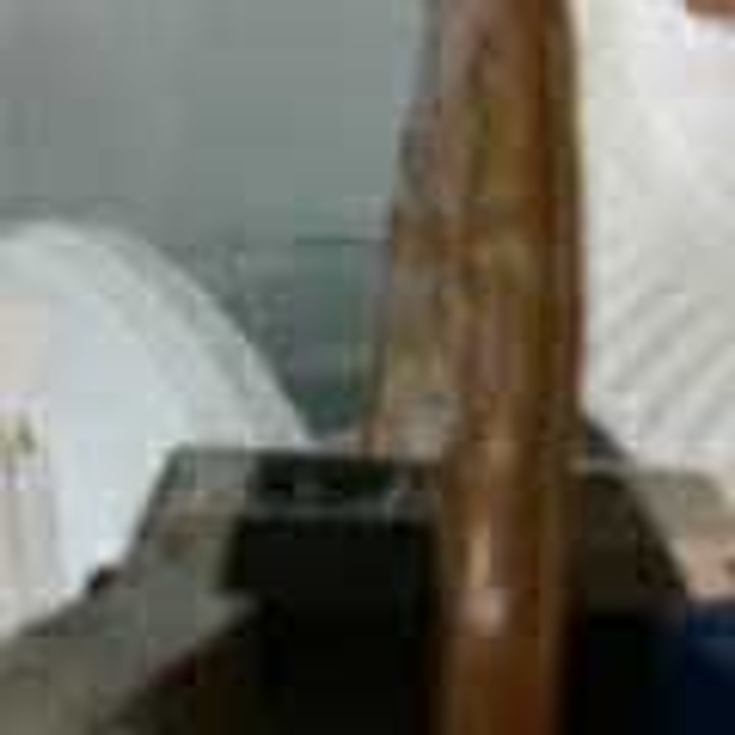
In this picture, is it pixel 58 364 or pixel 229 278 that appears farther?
pixel 229 278

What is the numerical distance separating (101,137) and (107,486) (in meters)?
0.177

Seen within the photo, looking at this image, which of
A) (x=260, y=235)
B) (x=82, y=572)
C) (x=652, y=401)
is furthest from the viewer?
(x=260, y=235)

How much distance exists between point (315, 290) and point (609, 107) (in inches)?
4.40

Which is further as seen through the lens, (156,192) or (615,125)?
(156,192)

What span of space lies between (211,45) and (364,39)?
6.8cm

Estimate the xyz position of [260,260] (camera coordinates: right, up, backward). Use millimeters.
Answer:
(-43, 43, -293)

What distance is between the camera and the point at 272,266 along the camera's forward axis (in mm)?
288

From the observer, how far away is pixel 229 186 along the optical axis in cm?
30.2

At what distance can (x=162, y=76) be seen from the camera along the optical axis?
31.6cm

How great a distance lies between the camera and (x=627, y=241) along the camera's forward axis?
185 mm

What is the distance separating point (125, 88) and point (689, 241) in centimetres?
22.4

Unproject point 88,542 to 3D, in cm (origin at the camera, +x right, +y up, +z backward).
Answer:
(-7.1, -3.4, -21.6)

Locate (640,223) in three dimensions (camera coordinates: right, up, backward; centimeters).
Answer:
(4.8, 3.4, -18.5)

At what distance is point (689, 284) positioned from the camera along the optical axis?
178mm

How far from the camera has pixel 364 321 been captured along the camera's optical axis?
260 millimetres

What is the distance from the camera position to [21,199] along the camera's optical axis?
35.8 centimetres

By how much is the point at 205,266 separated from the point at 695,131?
179 millimetres

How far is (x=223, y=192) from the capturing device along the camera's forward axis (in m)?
0.304

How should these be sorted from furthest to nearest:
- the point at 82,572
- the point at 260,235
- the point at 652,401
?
the point at 260,235 → the point at 82,572 → the point at 652,401

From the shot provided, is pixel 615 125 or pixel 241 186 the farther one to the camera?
pixel 241 186

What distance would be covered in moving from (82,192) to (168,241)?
4.7 cm

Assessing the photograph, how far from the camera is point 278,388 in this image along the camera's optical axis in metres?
0.168
